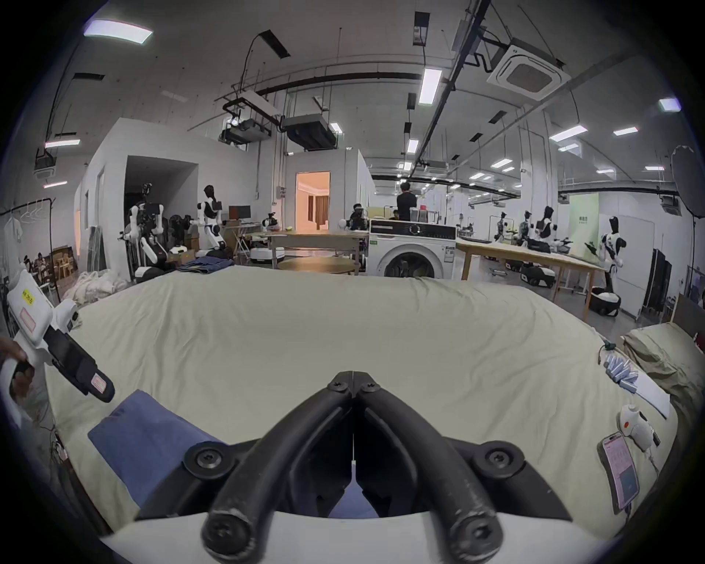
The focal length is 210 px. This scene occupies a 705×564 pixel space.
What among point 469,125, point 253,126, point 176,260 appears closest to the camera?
point 176,260

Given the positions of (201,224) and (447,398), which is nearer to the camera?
(447,398)

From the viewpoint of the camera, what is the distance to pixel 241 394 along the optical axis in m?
0.264

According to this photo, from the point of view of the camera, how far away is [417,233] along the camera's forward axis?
4.193ft

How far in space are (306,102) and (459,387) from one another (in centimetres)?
816.2

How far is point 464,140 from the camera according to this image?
6708 millimetres

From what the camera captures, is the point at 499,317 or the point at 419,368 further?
the point at 499,317

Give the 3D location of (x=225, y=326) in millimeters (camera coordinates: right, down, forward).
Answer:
(-317, 111, 452)

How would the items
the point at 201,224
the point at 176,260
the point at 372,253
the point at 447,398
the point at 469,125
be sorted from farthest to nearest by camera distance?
the point at 469,125 → the point at 201,224 → the point at 176,260 → the point at 372,253 → the point at 447,398

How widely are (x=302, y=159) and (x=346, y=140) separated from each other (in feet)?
9.479

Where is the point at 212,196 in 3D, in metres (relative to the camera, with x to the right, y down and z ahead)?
(-2.526, -1.552, 3.018)

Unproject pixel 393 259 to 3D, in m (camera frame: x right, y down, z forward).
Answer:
(0.274, -0.154, 1.366)

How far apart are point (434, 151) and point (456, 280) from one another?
881.1 centimetres

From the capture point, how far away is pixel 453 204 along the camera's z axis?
267.74 inches

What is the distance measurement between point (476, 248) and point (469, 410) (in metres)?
1.253

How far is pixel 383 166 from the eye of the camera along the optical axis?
7695 millimetres

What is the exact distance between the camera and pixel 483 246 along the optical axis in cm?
121.0

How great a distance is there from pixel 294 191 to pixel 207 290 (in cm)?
628.4

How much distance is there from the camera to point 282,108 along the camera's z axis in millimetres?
4426

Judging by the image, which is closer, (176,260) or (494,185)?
(176,260)

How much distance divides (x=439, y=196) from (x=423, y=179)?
2.988 feet

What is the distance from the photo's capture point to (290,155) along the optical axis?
5.757m

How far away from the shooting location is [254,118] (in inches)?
163.75
